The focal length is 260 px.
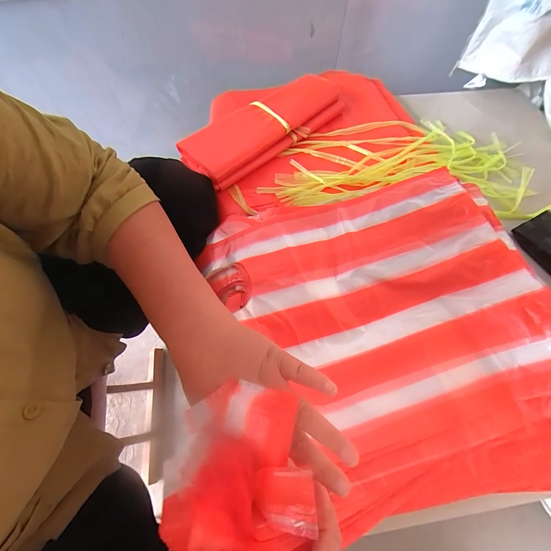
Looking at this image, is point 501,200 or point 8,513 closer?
point 8,513

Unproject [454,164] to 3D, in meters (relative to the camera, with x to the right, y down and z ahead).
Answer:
(0.353, -0.219, 0.504)

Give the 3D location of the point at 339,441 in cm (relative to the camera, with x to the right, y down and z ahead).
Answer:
(4.9, 12.7, 19.5)

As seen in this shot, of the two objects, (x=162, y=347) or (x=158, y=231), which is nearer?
(x=158, y=231)

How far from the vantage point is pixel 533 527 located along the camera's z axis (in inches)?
23.40

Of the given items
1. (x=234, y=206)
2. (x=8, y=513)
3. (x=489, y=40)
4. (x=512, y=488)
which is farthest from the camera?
(x=489, y=40)

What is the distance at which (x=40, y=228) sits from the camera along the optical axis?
0.254 metres

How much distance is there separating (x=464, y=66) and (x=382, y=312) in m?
0.775

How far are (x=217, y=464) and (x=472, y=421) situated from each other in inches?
10.14

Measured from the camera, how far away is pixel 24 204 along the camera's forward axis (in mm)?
228

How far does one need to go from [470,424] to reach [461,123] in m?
0.846

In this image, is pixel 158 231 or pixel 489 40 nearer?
pixel 158 231

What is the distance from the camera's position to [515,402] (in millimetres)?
277

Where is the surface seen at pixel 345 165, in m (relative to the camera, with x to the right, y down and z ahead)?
(0.140, -0.220, 0.514)

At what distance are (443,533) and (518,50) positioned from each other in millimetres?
1100

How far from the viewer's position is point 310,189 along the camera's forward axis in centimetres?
47.0

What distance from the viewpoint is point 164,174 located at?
40.3 cm

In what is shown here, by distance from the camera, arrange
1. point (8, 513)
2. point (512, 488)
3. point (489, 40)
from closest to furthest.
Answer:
point (8, 513) < point (512, 488) < point (489, 40)

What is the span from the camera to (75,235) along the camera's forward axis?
27.3 cm

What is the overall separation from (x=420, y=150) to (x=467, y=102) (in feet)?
1.253

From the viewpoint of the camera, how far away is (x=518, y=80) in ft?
2.023

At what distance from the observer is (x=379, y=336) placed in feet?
1.048

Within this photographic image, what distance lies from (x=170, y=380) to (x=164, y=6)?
0.914 meters
